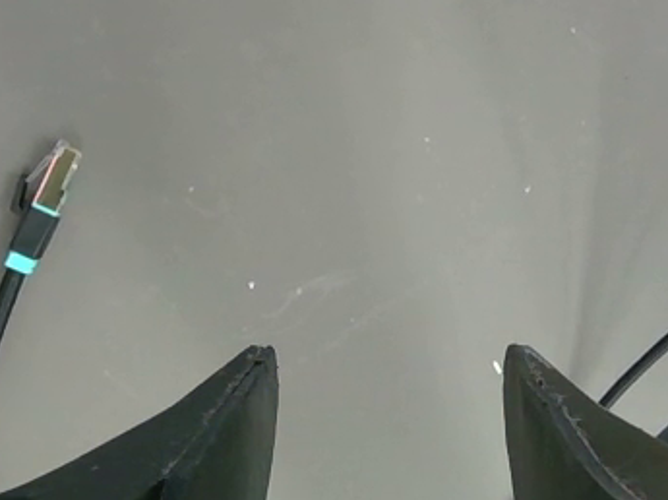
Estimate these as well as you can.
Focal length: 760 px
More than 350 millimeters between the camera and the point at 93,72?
Nope

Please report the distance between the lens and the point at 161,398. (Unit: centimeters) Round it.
About 29 centimeters.

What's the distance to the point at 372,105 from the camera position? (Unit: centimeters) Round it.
31 centimeters, roughly.

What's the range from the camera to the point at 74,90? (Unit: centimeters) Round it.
Maybe 26 centimeters.

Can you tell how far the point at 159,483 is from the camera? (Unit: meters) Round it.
Looks like 0.08 meters.

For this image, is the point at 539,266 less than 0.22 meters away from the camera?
Nope

